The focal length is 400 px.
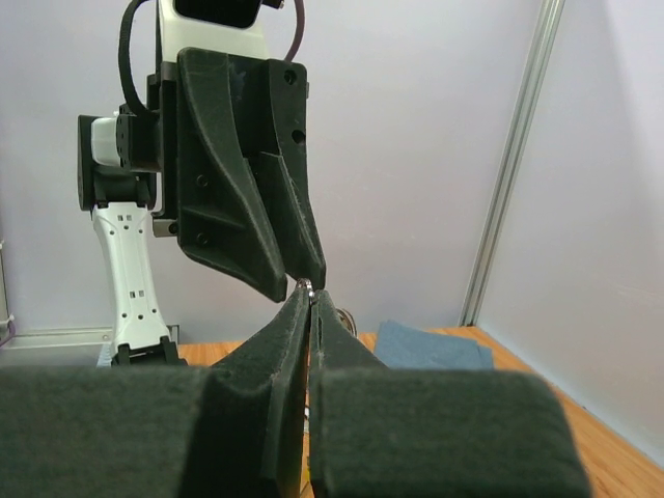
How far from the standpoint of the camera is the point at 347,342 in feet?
0.308

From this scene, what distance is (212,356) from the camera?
75.0 centimetres

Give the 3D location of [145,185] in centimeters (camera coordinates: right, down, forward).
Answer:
(-24.7, -8.2, 54.1)

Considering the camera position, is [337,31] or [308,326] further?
[337,31]

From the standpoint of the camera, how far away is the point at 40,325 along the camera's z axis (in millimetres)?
734

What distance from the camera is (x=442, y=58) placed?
2.704ft

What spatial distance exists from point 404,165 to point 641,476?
2.190ft

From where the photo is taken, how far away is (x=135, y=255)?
51.6cm

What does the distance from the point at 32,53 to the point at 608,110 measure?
98.2cm

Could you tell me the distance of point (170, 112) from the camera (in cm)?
20.1

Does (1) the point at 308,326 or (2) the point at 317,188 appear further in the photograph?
(2) the point at 317,188

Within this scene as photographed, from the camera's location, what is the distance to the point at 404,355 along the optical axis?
2.667ft

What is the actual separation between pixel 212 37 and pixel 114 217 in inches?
15.12

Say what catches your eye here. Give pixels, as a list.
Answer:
- silver glint [304, 283]

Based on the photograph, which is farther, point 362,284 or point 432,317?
point 432,317

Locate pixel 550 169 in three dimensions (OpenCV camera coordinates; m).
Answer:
(0.475, -0.165, 0.860)

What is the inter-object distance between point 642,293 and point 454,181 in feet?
1.375

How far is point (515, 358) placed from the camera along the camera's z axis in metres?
0.901
